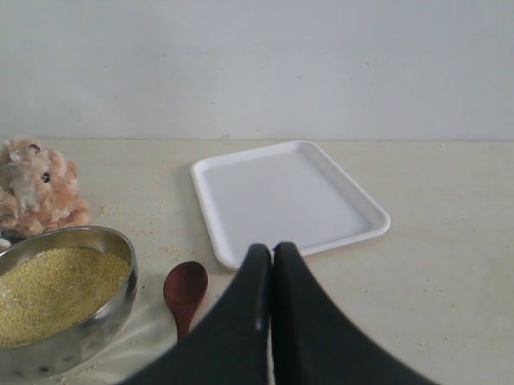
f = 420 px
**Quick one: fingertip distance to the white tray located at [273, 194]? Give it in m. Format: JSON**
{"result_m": 0.434}

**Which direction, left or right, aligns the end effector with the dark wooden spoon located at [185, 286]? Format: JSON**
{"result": "left"}

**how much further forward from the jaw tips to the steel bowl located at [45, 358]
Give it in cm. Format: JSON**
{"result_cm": 13.0}

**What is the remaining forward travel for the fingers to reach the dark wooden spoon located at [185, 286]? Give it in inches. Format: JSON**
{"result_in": 9.3}

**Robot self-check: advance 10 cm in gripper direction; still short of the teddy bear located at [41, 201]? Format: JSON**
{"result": true}

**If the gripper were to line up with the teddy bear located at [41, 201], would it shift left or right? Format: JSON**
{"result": "left"}

